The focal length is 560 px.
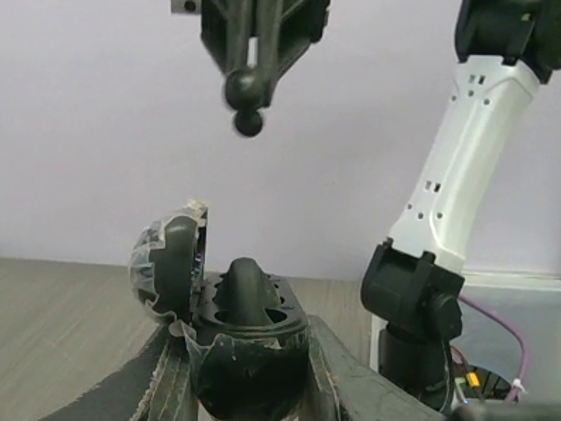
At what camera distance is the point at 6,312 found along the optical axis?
745 millimetres

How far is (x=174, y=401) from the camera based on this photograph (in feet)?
0.289

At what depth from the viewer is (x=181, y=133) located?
0.843m

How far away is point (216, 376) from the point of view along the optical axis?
101mm

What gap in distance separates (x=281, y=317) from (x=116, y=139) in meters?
0.792

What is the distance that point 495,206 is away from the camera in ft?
2.669

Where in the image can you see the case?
(239, 324)

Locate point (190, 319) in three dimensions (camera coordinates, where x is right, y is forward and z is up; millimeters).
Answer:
(-20, 120, -24)

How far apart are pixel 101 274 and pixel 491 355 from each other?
577 mm

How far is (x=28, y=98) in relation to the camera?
0.870 metres

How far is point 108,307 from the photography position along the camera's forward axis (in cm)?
75.3

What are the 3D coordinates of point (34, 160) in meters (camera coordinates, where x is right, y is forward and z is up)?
(-0.402, 0.900, 0.082)

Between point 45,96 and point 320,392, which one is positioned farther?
point 45,96

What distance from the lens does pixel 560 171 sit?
78.5 centimetres

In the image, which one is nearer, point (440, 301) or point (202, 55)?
point (440, 301)

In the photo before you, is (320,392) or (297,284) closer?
(320,392)

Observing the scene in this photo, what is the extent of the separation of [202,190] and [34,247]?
33.2cm

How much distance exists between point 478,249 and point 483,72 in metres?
0.407
